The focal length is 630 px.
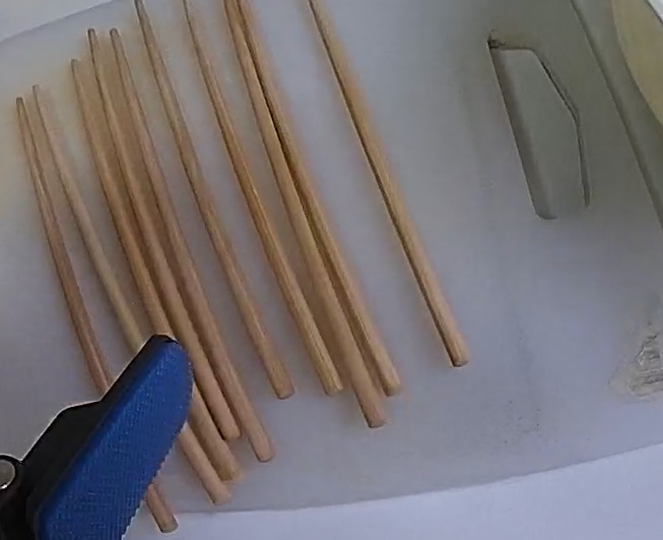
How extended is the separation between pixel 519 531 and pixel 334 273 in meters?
0.115

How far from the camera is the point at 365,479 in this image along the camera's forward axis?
0.206 m

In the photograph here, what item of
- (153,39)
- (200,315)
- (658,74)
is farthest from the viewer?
(153,39)

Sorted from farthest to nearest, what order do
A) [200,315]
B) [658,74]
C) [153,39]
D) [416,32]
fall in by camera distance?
[153,39] → [416,32] → [200,315] → [658,74]

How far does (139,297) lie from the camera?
0.251 meters

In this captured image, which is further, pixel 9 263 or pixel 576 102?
pixel 9 263

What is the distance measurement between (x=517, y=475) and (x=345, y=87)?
0.175 meters

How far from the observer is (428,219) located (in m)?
0.237

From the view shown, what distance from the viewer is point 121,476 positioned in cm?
9.1

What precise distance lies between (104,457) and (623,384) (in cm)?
17.4

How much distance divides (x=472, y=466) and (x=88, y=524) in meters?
0.147

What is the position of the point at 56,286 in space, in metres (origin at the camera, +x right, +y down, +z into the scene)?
(-0.125, 0.011, 0.264)

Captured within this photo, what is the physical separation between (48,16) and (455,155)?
306 mm

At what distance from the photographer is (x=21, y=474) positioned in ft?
0.253

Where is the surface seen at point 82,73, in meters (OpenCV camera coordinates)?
(-0.142, -0.102, 0.315)

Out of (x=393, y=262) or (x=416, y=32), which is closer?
(x=393, y=262)

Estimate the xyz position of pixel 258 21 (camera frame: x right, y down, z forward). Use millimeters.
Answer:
(-41, -125, 301)

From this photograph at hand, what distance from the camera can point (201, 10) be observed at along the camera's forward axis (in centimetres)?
31.3

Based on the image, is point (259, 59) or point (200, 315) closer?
point (200, 315)

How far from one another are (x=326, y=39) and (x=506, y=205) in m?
0.121

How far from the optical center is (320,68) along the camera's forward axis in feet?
0.915

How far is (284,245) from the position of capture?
0.244 m

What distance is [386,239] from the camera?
238 mm
